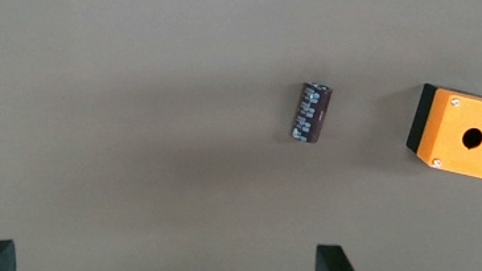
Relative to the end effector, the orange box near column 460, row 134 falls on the right.
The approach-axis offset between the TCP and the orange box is 0.34 m.
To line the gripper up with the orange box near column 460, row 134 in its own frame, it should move 0.27 m right and 0.04 m down.
